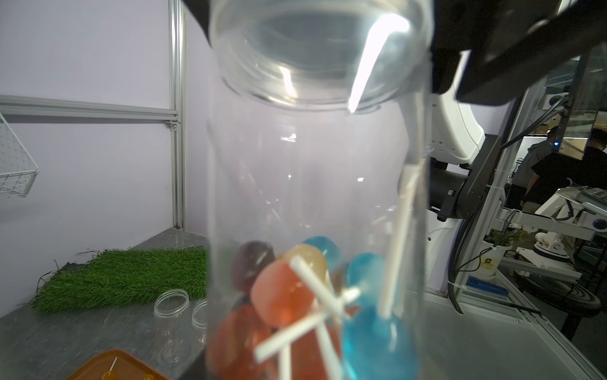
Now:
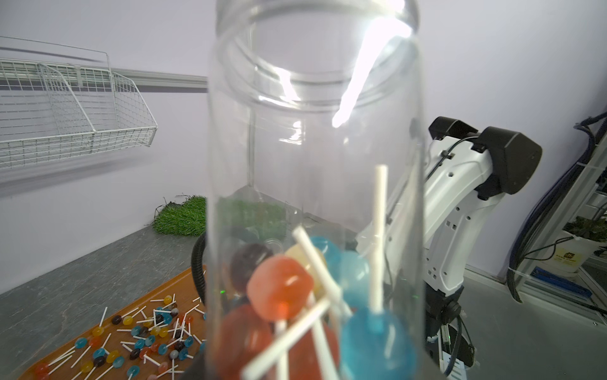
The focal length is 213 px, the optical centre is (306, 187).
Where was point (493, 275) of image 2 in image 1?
[436, 290]
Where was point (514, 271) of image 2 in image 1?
[453, 284]
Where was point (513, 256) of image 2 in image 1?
[450, 270]
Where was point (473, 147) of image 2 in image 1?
moved
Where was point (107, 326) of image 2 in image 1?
out of view
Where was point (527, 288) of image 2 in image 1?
[465, 298]
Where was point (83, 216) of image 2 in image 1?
out of view
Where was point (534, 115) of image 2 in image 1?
hidden
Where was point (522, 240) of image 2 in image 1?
[455, 254]
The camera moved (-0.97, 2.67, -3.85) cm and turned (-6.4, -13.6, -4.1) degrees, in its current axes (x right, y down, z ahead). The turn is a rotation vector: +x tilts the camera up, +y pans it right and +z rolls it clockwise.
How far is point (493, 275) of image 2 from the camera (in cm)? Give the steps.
Match in image 1: (436, 290)
Lens distortion: small, but non-square pixels can throw off triangulation
Depth ≈ 65.3 cm
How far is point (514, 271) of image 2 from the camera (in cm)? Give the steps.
Match in image 1: (453, 284)
Lens distortion: small, but non-square pixels can throw off triangulation
Depth ≈ 60.6 cm
